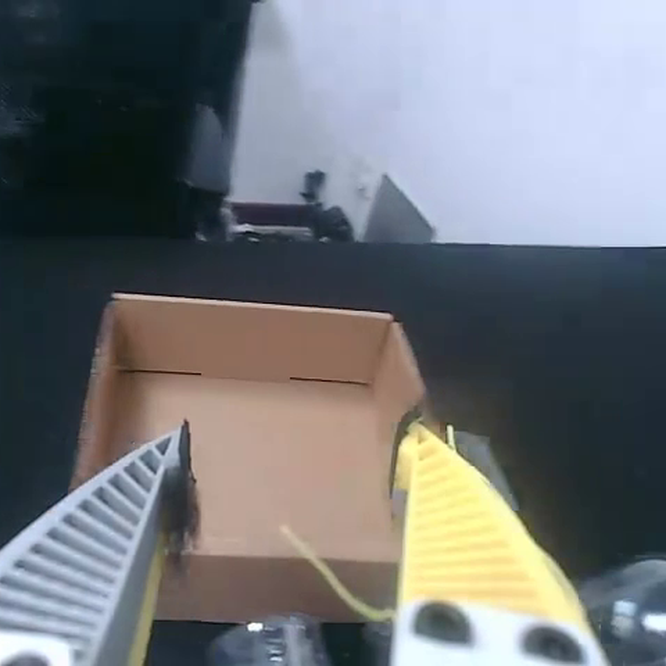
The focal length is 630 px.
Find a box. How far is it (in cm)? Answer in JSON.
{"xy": [255, 346], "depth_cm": 35.9}
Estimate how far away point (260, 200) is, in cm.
205.0
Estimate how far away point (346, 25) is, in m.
1.682
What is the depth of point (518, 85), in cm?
108.9
